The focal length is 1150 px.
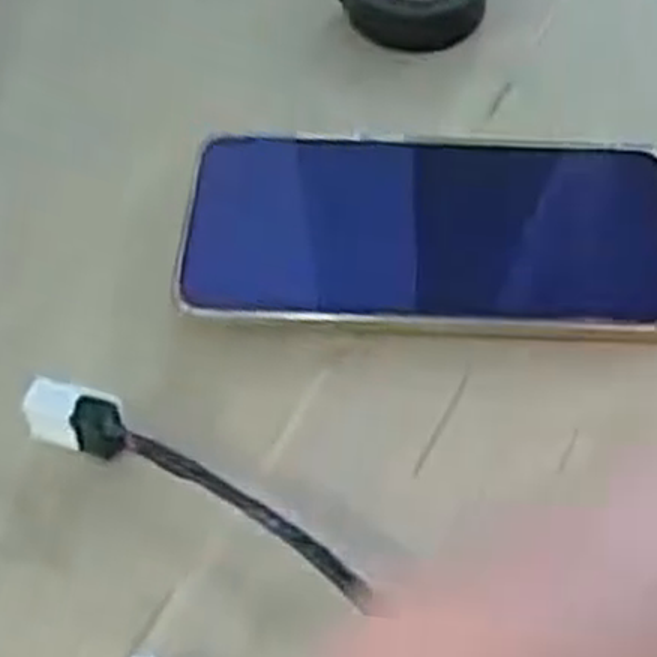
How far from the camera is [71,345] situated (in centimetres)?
38.8

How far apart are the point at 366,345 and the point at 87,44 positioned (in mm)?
197

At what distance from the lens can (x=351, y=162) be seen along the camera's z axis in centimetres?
40.1

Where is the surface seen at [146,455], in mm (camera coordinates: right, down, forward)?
(-53, 38, 347)

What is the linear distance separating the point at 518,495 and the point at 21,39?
0.886ft

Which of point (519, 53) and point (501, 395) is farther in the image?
point (519, 53)

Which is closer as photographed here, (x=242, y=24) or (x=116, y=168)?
(x=116, y=168)

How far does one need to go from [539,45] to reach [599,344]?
140 millimetres

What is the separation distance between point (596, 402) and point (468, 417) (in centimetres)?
4.1

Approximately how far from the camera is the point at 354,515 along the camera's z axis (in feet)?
1.10

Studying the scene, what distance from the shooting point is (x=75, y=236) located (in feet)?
1.36

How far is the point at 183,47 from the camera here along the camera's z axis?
18.90 inches

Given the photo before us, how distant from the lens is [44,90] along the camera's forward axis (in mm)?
454

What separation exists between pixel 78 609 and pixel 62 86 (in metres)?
0.22

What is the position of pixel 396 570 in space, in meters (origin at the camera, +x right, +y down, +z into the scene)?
(0.019, 0.066, 0.312)

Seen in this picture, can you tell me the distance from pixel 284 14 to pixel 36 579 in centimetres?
24.8

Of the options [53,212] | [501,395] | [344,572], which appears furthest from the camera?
[53,212]

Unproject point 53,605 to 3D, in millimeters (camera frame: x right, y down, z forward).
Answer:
(-78, 79, 336)

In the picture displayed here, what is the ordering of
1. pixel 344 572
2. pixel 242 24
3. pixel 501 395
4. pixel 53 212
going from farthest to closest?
pixel 242 24 > pixel 53 212 > pixel 501 395 > pixel 344 572

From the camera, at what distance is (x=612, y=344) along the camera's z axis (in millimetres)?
360

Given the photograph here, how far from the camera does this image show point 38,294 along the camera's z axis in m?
0.40

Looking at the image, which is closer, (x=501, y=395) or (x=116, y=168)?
(x=501, y=395)

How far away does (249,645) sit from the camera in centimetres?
31.4
